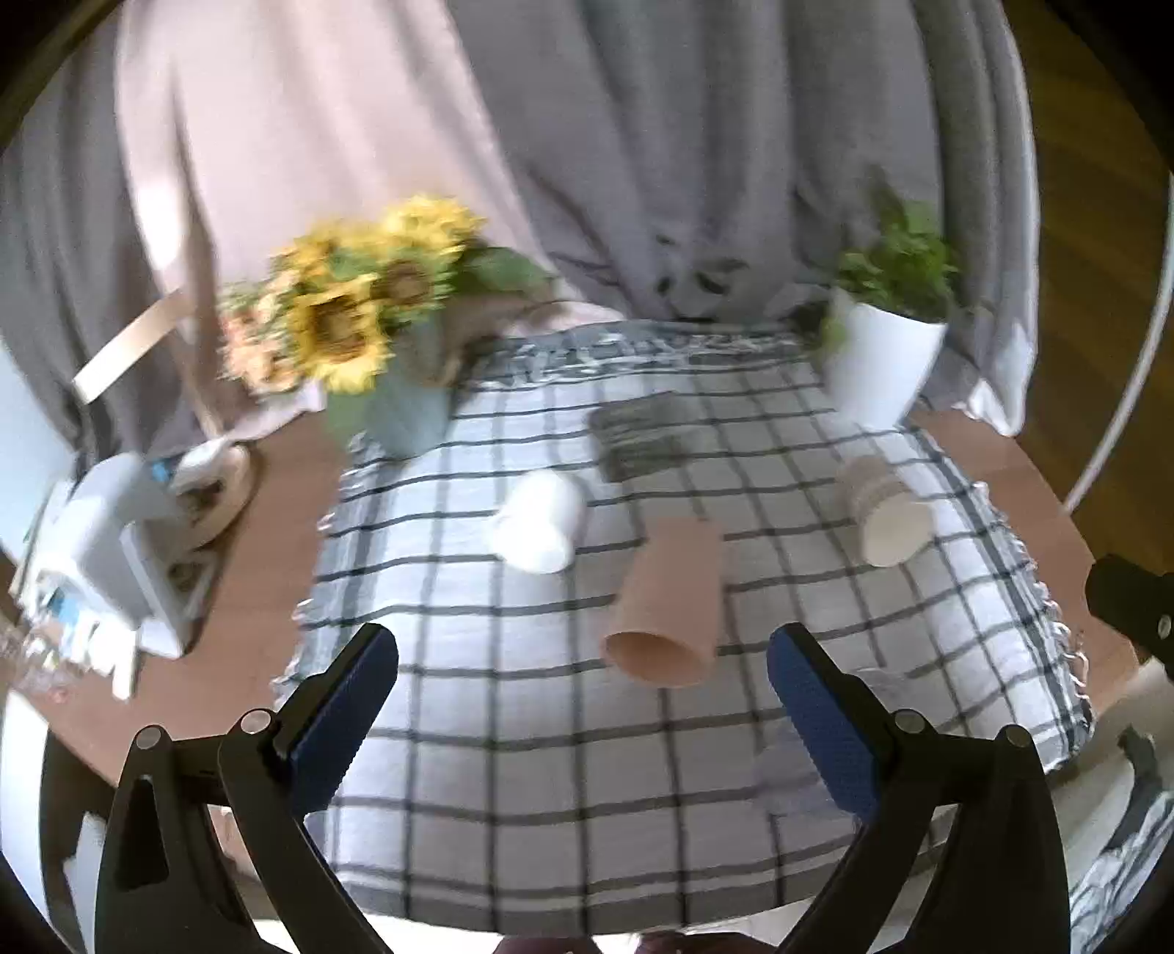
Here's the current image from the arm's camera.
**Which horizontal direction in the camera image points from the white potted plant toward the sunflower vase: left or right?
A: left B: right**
A

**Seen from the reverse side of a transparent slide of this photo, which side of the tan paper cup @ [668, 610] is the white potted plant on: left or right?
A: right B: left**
B

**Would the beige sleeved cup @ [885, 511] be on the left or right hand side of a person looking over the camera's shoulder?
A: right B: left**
A

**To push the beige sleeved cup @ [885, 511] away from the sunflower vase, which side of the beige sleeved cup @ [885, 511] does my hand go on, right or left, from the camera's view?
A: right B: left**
B

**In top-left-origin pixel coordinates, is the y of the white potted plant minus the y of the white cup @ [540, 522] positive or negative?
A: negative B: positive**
A

